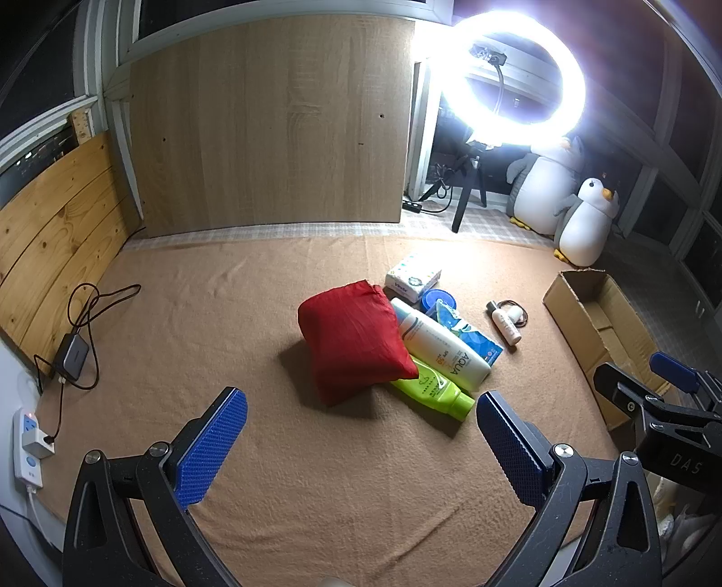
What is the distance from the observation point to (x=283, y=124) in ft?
1.38

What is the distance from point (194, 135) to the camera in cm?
39.8

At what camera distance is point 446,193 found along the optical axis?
2.064 feet

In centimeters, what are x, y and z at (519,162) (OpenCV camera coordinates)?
(41.0, -37.7, 56.5)

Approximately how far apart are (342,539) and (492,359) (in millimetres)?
281

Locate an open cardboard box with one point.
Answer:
(600, 329)

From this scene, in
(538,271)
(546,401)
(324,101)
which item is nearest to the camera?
(546,401)

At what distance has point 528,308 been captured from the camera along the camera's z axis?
42.7cm

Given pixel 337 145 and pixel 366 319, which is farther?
pixel 337 145

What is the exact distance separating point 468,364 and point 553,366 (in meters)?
0.17

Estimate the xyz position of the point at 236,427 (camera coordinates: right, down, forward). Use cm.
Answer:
(-4.9, 4.7, 9.5)

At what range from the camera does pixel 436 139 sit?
0.55m

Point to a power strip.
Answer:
(29, 472)

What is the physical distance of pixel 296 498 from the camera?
22.9 cm

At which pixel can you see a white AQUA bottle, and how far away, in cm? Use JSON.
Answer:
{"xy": [440, 346], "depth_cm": 32.9}

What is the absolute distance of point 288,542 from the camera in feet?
0.64

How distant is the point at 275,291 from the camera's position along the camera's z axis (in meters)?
0.42

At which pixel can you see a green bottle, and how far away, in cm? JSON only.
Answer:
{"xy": [436, 392], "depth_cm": 30.1}

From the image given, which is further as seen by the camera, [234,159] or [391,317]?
[234,159]

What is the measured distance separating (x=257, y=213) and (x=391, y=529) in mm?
582

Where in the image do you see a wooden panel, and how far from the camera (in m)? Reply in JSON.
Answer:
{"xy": [271, 126], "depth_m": 0.419}

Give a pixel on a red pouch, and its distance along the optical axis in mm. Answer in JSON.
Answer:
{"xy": [353, 339], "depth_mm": 289}

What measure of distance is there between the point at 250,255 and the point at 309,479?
1.266 ft
